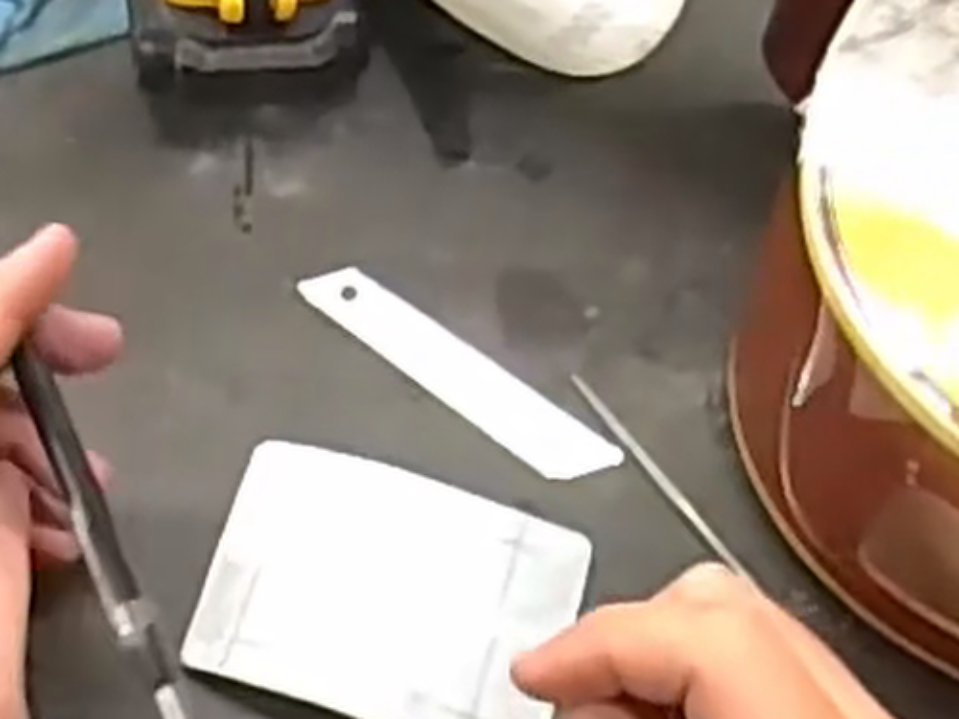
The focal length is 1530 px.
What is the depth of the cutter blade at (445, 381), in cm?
44.9
